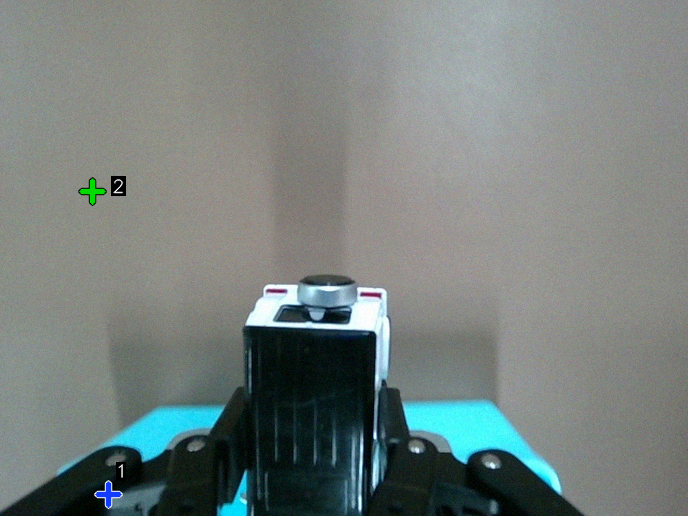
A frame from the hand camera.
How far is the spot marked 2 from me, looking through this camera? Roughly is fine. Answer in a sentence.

The range from the camera to the spot marked 2 is 0.32 m.

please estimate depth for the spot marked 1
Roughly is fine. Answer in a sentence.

The camera is separated from the spot marked 1 by 0.10 m.

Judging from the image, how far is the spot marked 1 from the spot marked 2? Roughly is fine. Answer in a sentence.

The spot marked 2 lies at a distance from the spot marked 1 of about 0.29 m.

